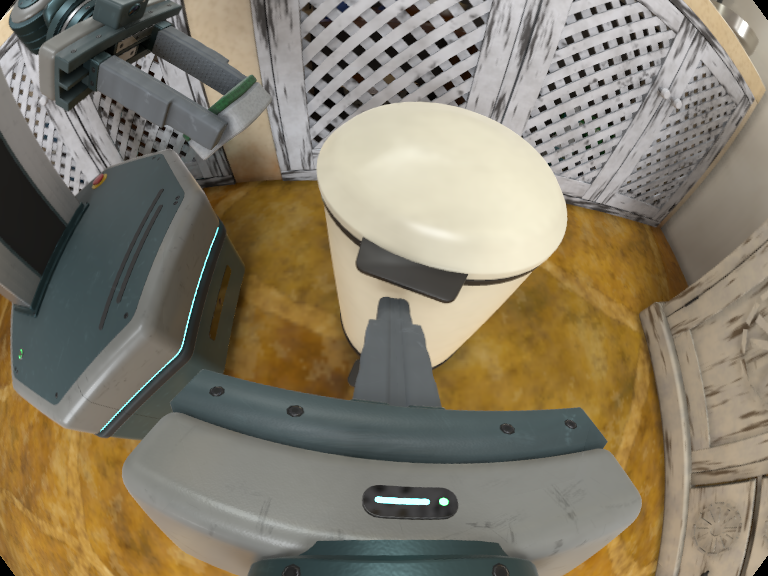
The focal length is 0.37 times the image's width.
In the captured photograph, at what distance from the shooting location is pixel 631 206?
745 millimetres

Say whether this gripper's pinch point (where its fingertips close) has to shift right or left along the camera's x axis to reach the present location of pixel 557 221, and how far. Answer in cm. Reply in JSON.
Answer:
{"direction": "right", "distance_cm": 14.0}

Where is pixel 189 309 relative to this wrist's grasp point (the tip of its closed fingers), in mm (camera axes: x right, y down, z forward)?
(-285, 12, 130)

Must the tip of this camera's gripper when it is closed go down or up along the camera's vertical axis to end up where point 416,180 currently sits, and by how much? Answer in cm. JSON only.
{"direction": "up", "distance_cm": 9.5}

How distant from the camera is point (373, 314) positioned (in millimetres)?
302

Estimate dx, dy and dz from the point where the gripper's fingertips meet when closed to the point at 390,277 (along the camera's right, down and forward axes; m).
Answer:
(-0.002, -0.025, -0.028)

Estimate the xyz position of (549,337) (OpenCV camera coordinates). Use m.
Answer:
(0.370, 0.111, 0.550)

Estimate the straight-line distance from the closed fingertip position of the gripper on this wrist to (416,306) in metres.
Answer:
0.04

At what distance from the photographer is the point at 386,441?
0.201ft

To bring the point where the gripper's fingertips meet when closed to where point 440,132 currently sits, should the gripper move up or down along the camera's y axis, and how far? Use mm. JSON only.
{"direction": "up", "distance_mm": 153}

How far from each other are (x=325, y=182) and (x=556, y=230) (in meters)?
0.20

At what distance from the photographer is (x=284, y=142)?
0.61 metres

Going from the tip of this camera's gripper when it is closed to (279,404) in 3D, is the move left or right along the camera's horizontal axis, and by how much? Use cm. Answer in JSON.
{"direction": "left", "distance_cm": 3.4}

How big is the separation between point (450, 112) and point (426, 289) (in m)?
0.20

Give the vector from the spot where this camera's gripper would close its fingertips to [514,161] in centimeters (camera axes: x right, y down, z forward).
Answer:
(10.7, -12.8, 0.2)

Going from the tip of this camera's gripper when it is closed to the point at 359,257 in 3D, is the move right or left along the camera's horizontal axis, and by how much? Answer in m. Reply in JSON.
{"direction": "left", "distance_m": 0.022}

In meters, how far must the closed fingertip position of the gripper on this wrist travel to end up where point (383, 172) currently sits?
0.10

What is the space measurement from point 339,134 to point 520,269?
19.5cm

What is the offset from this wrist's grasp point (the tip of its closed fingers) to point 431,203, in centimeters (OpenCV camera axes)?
(2.6, -7.6, -2.3)

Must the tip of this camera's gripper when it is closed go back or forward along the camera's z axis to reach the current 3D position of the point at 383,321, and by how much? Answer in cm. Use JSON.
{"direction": "back", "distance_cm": 4.9}
